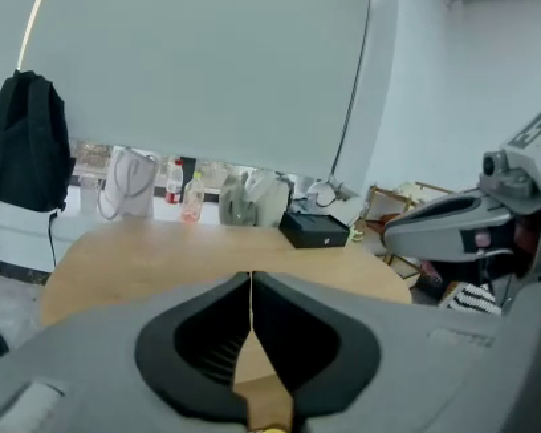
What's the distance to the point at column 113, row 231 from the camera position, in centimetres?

48.0 centimetres

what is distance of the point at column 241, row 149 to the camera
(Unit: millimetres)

939 millimetres

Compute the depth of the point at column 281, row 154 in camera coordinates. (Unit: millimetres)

1064 millimetres

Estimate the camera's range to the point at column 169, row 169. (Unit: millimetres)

802 millimetres

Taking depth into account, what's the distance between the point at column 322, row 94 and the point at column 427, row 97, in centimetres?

93.6 centimetres

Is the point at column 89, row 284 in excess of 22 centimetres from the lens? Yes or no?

Yes

